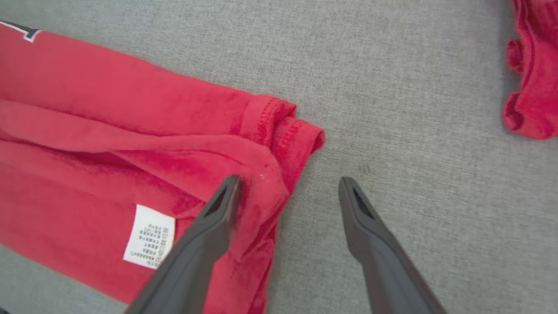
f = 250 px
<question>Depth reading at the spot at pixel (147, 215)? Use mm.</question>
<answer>~143mm.</answer>
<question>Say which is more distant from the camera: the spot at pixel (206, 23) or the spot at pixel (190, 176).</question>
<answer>The spot at pixel (206, 23).</answer>
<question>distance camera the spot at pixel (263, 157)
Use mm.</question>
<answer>~121mm.</answer>
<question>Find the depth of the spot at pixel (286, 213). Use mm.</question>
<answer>~140mm.</answer>
